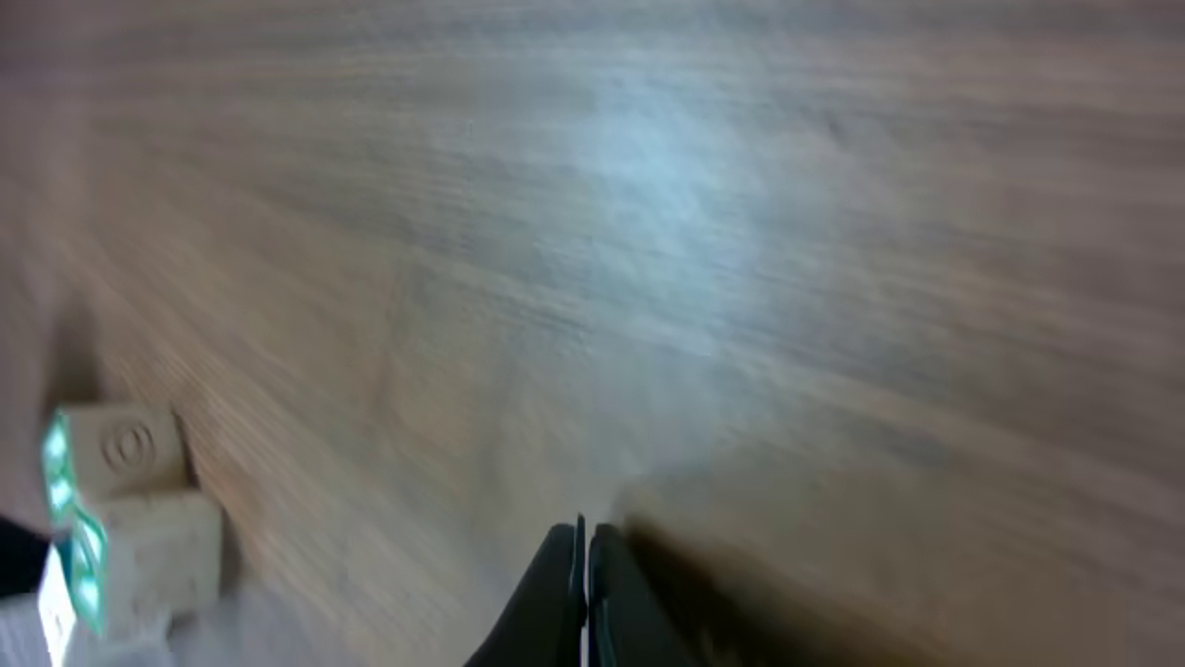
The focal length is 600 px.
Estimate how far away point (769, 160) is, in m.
0.082
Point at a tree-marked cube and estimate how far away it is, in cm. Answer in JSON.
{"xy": [113, 454], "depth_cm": 18.4}
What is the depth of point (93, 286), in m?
0.265
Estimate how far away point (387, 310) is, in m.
0.133
